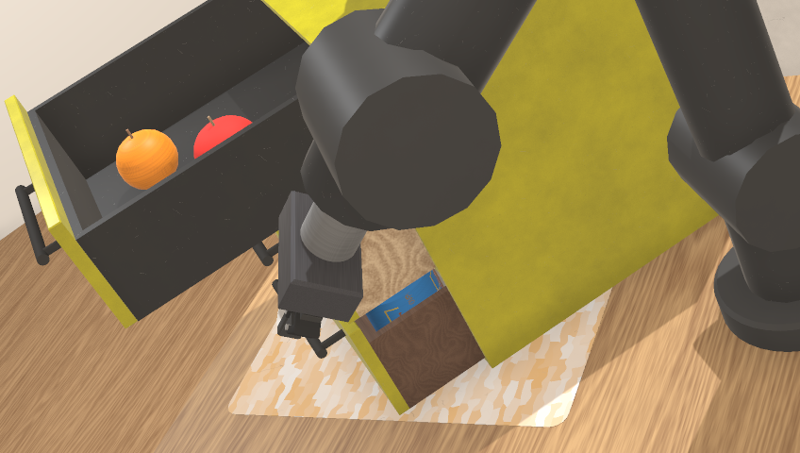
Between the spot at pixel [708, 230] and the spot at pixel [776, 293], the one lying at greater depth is the spot at pixel [708, 230].
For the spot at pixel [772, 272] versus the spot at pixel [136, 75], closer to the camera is the spot at pixel [772, 272].
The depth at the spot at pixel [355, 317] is 111.2 cm.
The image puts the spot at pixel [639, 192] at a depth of 116.7 cm.
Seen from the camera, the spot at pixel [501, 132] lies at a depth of 107.5 cm.
